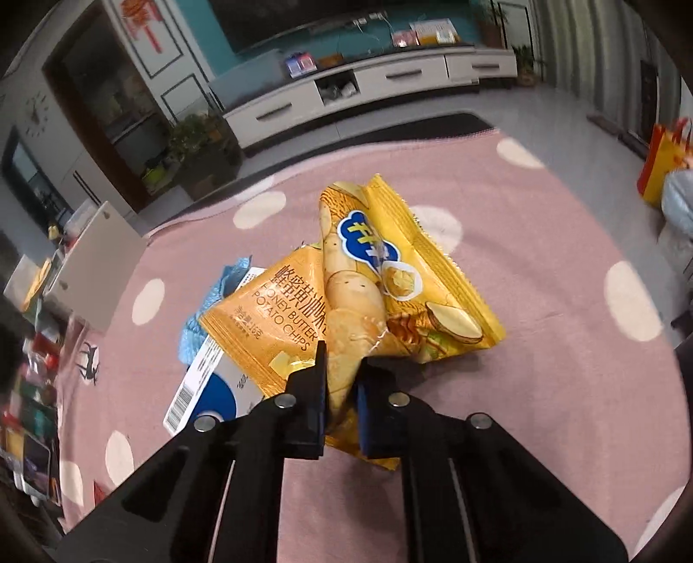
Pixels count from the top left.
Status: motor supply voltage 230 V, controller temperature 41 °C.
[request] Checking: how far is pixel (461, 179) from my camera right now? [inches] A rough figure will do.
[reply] 9 inches
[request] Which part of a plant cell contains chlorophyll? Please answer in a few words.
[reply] The chloroplasts
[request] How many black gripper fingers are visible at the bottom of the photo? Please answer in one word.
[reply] Two
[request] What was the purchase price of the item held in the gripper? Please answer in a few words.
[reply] The photo cannot show that.
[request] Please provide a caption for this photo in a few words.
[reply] Gripper holding a snack bag above a spotted tablecloth
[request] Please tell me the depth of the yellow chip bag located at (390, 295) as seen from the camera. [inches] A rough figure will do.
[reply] 5 inches
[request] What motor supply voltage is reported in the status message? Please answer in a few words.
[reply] 230 V
